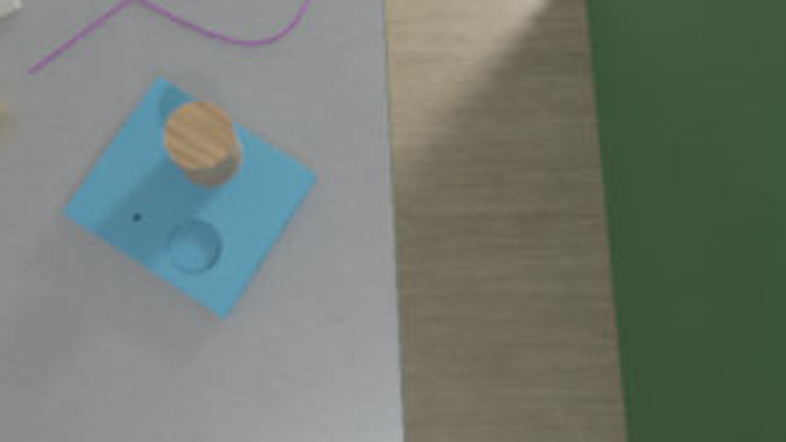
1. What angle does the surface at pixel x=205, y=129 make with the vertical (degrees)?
90
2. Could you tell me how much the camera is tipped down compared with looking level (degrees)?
80
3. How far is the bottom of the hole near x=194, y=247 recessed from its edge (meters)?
0.008
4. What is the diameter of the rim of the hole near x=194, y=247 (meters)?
0.039
